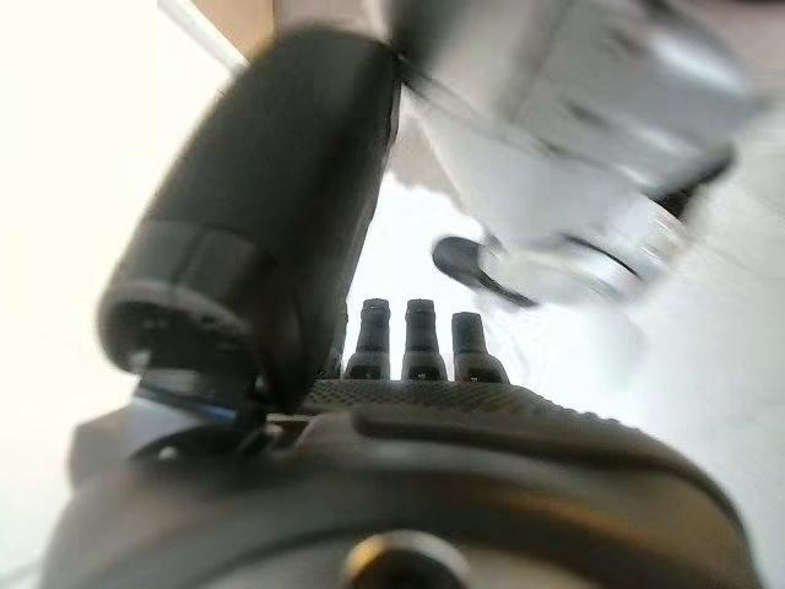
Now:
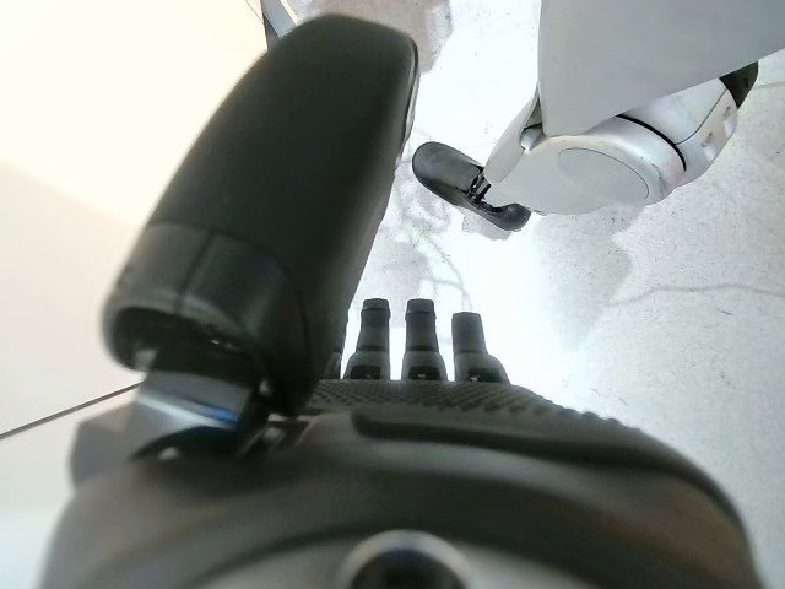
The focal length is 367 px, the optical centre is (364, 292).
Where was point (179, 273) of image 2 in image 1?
on the gripper
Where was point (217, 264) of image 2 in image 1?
on the gripper
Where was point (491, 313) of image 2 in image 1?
hidden
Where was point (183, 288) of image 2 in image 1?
on the gripper
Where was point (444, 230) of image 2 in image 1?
hidden
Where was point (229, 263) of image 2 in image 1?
on the gripper
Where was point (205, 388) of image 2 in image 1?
on the gripper
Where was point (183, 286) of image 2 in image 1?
on the gripper
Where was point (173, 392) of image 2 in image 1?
on the gripper
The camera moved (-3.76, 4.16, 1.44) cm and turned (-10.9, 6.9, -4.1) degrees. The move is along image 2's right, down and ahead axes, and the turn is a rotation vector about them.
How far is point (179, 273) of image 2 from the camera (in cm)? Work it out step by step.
In image 1: it moves with the camera, so can't triangulate
Depth by eye ≈ 4.8 cm
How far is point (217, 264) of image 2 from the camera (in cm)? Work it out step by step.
In image 1: it moves with the camera, so can't triangulate
Depth by eye ≈ 4.9 cm
